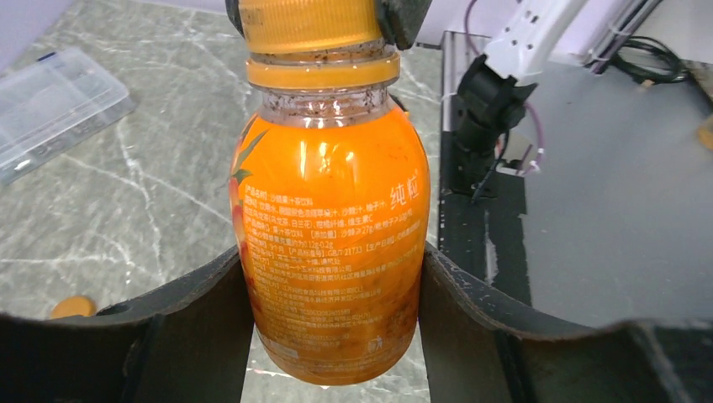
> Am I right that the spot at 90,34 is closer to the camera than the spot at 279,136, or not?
nope
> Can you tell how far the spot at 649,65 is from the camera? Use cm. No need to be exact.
73 centimeters
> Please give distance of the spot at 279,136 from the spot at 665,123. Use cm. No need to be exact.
81 centimeters
